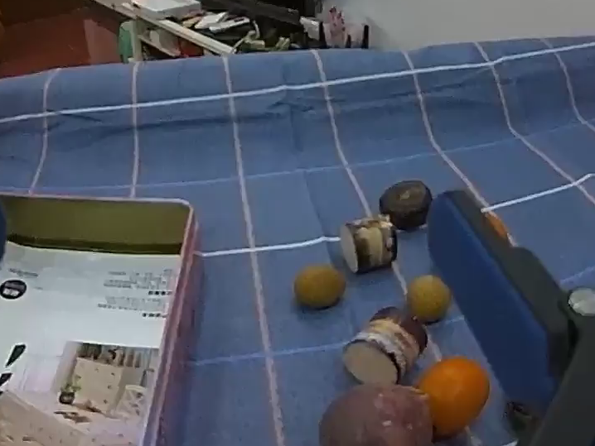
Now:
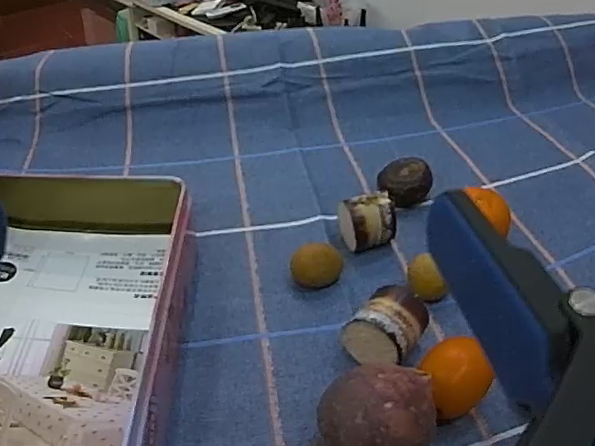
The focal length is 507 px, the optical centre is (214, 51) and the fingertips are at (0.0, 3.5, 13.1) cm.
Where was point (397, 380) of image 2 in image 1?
[395, 399]
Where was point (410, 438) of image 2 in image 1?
out of view
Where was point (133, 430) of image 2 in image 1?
out of view
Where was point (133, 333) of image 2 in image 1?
[141, 350]
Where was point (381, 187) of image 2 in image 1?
[383, 210]
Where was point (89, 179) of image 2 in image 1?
[97, 201]
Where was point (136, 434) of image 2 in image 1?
out of view
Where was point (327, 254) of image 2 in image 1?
[329, 275]
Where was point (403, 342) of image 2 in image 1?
[403, 362]
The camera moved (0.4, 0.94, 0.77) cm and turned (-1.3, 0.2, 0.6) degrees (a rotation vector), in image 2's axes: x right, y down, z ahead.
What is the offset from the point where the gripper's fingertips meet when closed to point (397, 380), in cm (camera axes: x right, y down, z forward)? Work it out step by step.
Match in image 1: (395, 399)
Lens distortion: too large to triangulate
Depth by eye ≈ 15.2 cm
Right of the camera ≈ 6.9 cm
Down from the camera ≈ 12.4 cm
From the fingertips = (right, down, depth) - fingertips = (6.9, 12.4, 15.2) - (0.0, 3.5, 13.1) = (6.9, 8.9, 2.1) cm
Between the fingers? no
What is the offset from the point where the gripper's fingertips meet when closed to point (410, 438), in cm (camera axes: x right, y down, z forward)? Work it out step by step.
Match in image 1: out of view, so can't triangulate
Depth by eye ≈ 13.2 cm
Right of the camera ≈ 7.0 cm
Down from the camera ≈ 13.9 cm
From the fingertips = (right, down, depth) - fingertips = (7.0, 13.9, 13.2) - (0.0, 3.5, 13.1) = (7.0, 10.4, 0.1) cm
Between the fingers? no
